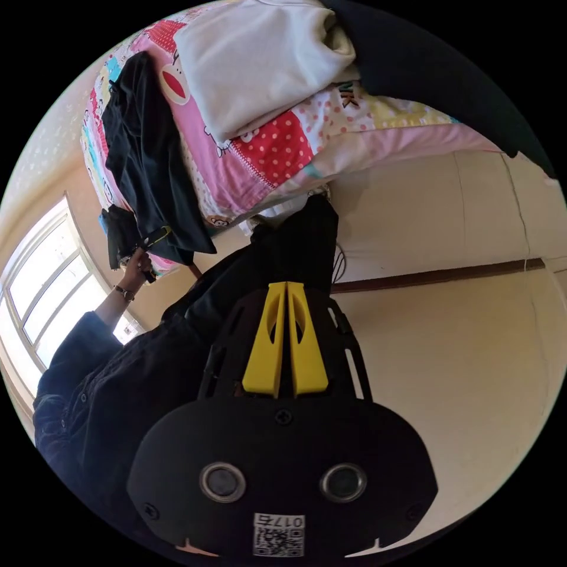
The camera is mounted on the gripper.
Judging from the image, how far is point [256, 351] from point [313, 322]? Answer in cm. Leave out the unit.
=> 3.4
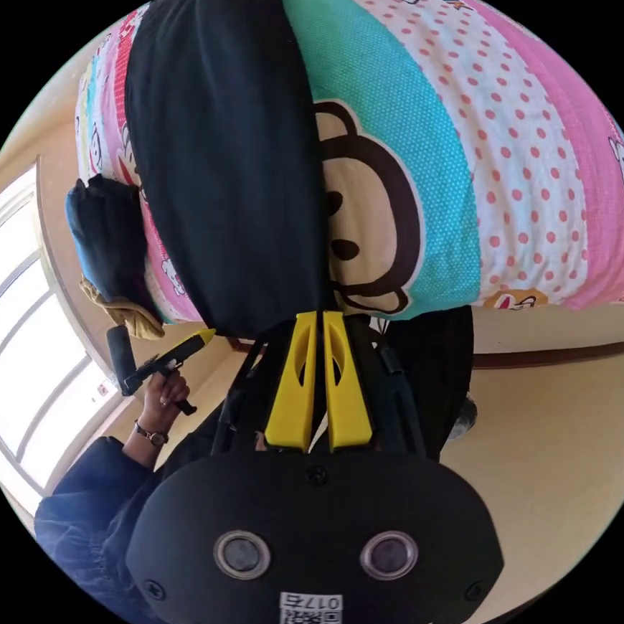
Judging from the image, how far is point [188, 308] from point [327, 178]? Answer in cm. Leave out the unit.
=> 37.9
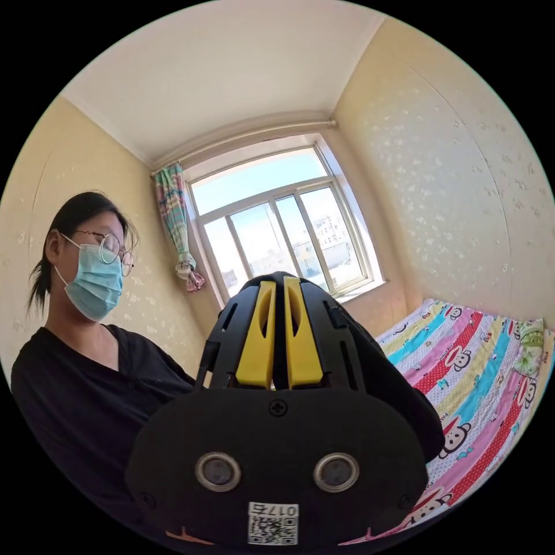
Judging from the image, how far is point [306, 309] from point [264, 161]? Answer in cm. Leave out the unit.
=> 230.7
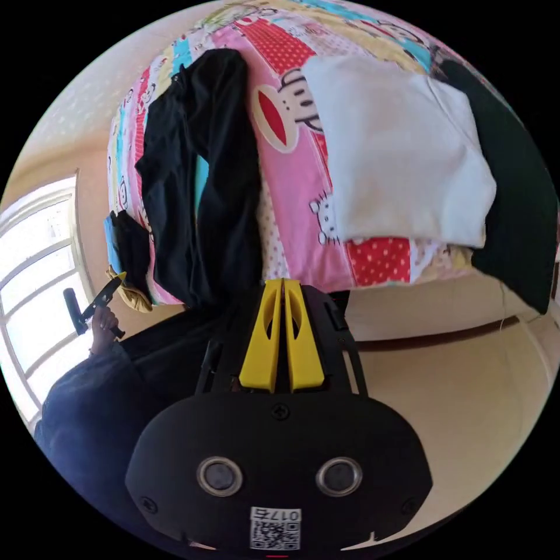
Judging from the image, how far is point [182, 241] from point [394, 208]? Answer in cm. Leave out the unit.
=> 51.5
